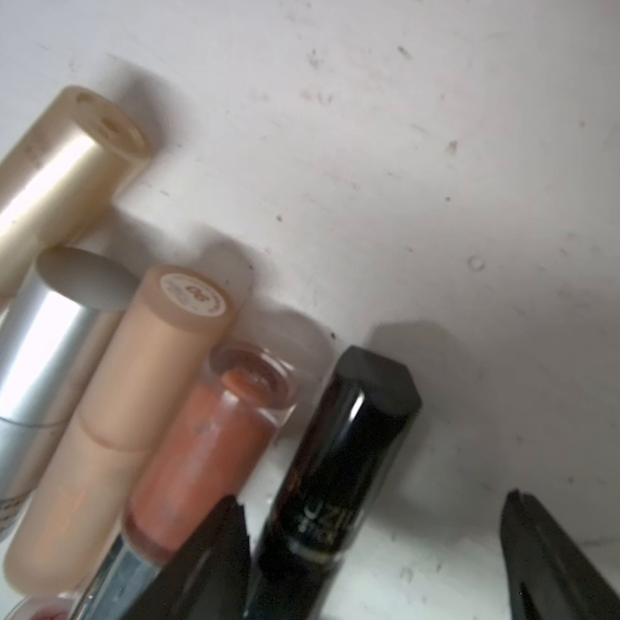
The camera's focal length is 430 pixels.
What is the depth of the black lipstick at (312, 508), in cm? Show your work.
Real span ≈ 1.8 cm
Edges: (279, 493), (357, 529)
Span in pixels = √((357 - 279)² + (529 - 493)²) = 86 px
Distance = focal length × real span / span in pixels = 430 × 1.8 / 86 = 9.0 cm
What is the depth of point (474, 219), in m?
0.096
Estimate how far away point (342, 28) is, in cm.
9.5
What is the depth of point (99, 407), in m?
0.096
